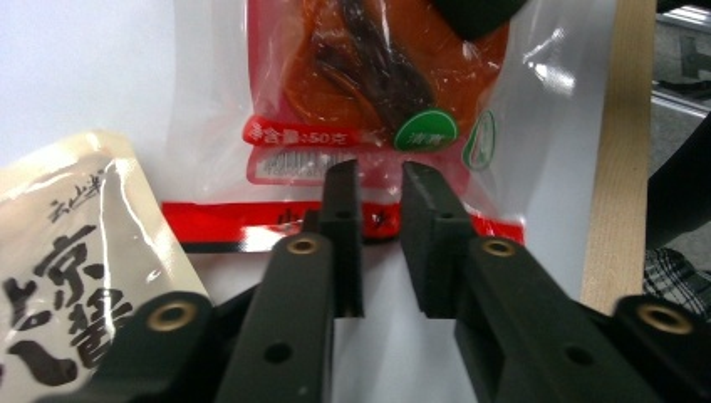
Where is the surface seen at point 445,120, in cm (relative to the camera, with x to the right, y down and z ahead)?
(2.8, -2.5, 11.2)

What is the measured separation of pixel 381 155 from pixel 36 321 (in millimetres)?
97

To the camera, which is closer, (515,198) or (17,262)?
(17,262)

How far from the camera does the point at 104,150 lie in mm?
116

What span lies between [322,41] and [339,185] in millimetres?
37

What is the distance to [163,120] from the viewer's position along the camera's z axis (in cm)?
13.2

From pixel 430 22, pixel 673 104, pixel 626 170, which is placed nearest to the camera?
pixel 430 22

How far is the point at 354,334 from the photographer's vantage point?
0.350 ft

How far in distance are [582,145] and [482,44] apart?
67 mm

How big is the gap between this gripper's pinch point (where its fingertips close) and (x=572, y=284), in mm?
65

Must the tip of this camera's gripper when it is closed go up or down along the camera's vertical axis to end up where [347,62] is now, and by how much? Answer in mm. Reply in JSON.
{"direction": "up", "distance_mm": 42}

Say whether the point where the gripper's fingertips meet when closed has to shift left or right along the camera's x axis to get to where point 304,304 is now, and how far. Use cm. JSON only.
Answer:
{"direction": "left", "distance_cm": 1.9}

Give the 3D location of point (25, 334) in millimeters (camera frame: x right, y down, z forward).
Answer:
(-78, 32, 86)

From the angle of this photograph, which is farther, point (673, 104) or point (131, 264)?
point (673, 104)

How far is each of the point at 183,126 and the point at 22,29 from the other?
0.283ft

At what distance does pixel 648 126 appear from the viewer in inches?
6.51

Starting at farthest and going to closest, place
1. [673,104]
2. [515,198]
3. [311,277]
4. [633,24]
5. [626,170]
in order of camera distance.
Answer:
[673,104] > [633,24] > [626,170] > [515,198] > [311,277]

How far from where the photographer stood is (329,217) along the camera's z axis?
80mm

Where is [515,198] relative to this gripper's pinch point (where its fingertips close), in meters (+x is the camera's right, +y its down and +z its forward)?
(0.048, -0.007, 0.018)

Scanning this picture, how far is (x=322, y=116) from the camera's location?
0.333ft

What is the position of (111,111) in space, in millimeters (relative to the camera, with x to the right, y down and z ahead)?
(-89, -33, 132)

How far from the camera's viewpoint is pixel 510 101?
5.96 inches

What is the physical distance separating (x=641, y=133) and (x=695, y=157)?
0.629ft

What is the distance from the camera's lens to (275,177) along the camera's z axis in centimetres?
10.7

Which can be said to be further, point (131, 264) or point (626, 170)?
point (626, 170)

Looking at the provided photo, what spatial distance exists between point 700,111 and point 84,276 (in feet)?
5.26

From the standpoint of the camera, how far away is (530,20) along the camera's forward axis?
0.18 meters
